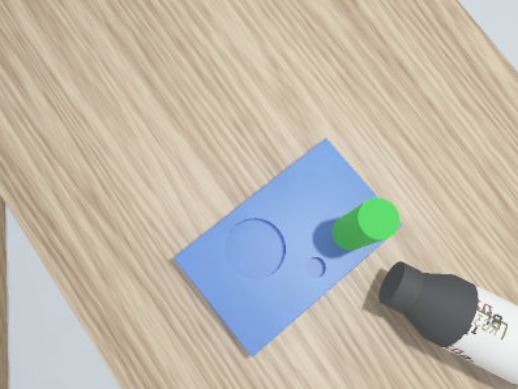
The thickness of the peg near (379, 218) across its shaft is 24 mm.
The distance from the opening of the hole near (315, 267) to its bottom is 5 mm.
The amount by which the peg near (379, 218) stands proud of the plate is 52 mm.
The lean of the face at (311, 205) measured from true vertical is 90°.
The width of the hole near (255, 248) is 40 mm.
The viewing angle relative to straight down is 15°.
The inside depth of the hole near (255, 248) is 5 mm.
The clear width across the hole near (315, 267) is 14 mm.
